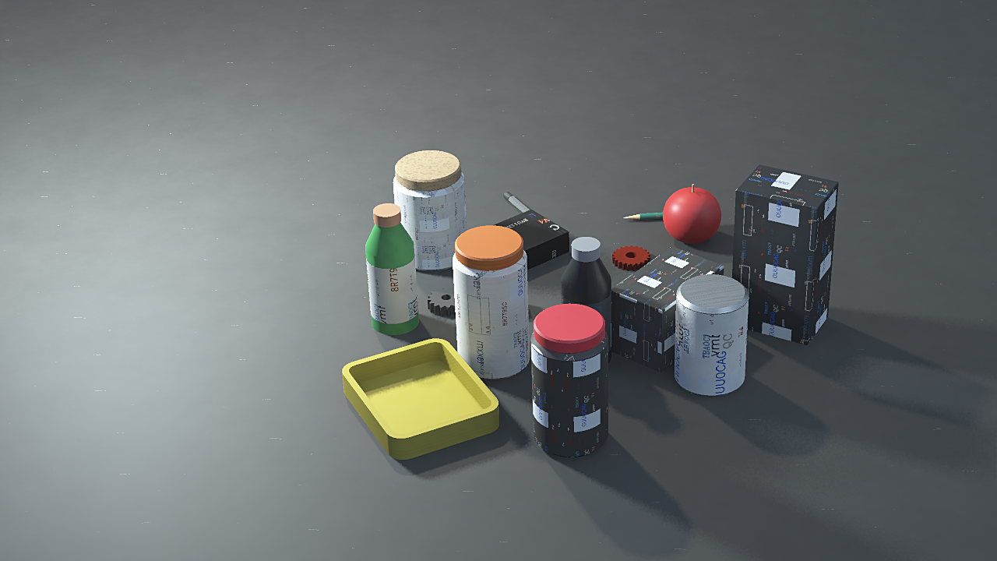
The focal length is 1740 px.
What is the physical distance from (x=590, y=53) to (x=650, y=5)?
0.661 ft

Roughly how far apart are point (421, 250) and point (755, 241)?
0.403 metres

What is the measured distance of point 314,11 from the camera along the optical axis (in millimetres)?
2730

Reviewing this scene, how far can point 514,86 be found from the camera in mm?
2474

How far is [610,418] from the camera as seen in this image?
179.1 centimetres

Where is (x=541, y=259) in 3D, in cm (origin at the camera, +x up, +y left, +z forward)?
(2.4, -5.1, 205.2)

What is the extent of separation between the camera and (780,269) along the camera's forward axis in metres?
1.860

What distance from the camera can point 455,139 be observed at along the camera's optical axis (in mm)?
2337

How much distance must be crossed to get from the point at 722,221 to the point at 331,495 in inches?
26.53

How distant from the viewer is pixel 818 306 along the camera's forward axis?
6.208 ft

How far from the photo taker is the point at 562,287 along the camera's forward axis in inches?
72.02

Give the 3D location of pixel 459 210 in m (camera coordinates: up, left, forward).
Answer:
(0.081, 0.045, 2.022)

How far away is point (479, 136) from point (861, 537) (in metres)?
0.919

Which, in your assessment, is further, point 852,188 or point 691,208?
point 852,188

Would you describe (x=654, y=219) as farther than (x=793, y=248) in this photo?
Yes

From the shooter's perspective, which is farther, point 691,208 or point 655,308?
point 691,208

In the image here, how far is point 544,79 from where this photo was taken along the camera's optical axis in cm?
249.0
